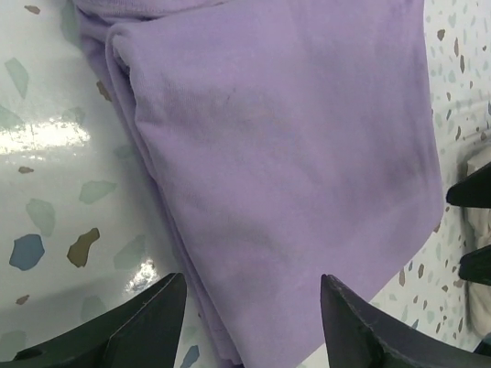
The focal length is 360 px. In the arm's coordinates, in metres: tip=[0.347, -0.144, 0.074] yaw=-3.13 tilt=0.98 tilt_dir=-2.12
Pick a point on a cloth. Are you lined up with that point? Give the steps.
Cloth: pixel (275, 114)
Going straight down, the gripper lands at: (210, 269)
Gap right in the picture ≈ 0.039 m
Gap up in the picture ≈ 0.080 m
Picture right, in the arm's axes = (cos(yaw), sin(yaw)) = (cos(-3.13), sin(-3.13)) = (-1.000, -0.012)
Picture up, in the arm's axes = (-sin(yaw), cos(yaw)) = (0.012, -1.000)
Move = gap right × picture right + gap up × picture up = 0.039 × (-1.000, -0.012) + 0.080 × (0.012, -1.000) = (-0.038, -0.080) m
Goal = tip + move = (0.347, -0.144) + (-0.038, -0.080) = (0.309, -0.224) m
Length of the move = √((-0.038)² + (-0.080)²) = 0.089 m
Lined up (within 0.02 m)? 0.089 ≥ 0.02, so no
